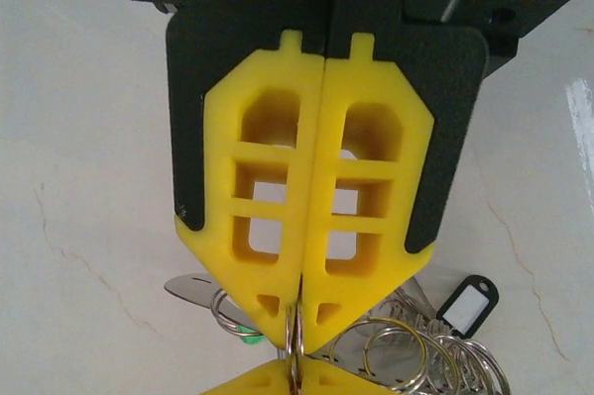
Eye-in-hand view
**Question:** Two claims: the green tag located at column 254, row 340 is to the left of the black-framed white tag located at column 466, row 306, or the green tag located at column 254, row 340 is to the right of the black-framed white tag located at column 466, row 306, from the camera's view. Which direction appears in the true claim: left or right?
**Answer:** Left

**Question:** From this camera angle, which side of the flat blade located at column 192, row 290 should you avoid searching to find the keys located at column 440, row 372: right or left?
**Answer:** Left

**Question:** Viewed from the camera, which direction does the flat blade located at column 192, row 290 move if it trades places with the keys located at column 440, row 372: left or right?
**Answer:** Right

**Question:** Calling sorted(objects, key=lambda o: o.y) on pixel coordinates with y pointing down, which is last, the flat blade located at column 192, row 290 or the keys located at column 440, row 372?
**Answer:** The keys

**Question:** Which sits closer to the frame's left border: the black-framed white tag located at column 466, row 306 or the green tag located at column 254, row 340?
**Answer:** The green tag

